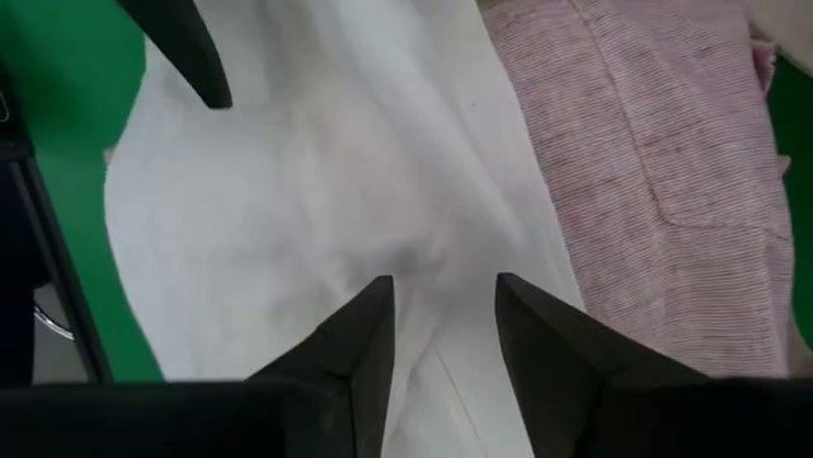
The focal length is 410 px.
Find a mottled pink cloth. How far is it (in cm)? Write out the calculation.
Pixel: (630, 69)
Endpoints: (557, 205), (776, 156)
Size in the image = √((776 − 557)² + (205 − 156)²) = 224 px
Physical size ≈ 7.2 cm
Distance = focal length × physical size ÷ size in the image = 410 × 7.2 ÷ 224 = 13.2 cm
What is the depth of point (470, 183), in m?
0.12
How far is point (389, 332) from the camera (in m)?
0.09
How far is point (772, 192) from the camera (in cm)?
12.6
